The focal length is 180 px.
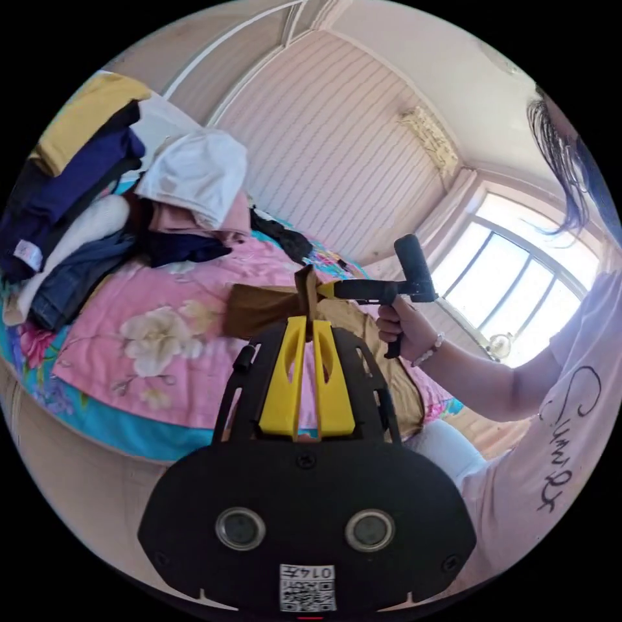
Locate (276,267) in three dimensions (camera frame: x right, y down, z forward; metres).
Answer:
(-0.136, -0.185, 0.646)

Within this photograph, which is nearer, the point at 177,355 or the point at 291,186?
the point at 177,355

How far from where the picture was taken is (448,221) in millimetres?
1713

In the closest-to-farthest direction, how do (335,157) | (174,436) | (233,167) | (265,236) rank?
1. (174,436)
2. (233,167)
3. (265,236)
4. (335,157)

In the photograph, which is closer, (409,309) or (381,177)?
(409,309)

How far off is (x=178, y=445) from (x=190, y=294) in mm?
268

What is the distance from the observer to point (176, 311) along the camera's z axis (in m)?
0.263

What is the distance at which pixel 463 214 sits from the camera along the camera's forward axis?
160.0 cm

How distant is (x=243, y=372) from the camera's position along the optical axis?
0.259 ft

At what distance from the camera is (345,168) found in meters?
1.452

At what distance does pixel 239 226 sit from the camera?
0.386m

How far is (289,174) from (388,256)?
61.59 inches

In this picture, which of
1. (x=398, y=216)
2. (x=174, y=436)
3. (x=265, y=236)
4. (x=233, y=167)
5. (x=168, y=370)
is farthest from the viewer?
(x=398, y=216)

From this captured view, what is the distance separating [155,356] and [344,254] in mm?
2146

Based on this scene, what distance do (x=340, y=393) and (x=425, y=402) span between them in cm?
66.5

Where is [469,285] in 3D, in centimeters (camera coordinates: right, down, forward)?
(175.9, -37.1, 158.7)

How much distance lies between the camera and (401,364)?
0.619 meters

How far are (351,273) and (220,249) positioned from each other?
46.10 inches

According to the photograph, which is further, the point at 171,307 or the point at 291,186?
the point at 291,186

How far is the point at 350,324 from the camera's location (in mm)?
652

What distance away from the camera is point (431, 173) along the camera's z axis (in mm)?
1529

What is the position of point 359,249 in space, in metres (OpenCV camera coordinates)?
(0.566, -0.841, 2.087)

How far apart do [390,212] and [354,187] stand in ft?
1.816
